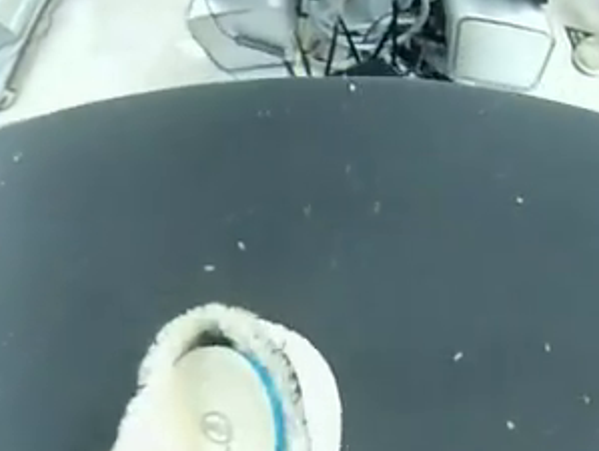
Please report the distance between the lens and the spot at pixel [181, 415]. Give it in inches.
about 5.5 in
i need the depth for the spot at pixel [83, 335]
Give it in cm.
about 20.0 cm
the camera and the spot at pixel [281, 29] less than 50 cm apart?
no
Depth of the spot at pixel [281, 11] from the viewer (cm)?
about 83.8 cm
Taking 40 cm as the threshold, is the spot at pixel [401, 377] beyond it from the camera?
no
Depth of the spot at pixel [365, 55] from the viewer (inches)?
about 37.3 in
